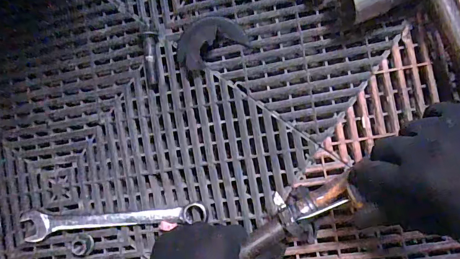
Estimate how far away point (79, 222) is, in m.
0.374
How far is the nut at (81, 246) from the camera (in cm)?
37.7
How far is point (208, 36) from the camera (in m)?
0.348
